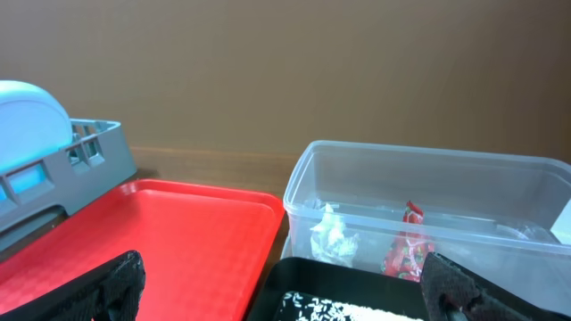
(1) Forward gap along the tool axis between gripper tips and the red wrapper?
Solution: approximately 0.130 meters
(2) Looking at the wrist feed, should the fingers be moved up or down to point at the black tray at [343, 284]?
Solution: down
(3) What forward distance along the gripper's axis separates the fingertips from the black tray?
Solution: approximately 0.141 meters
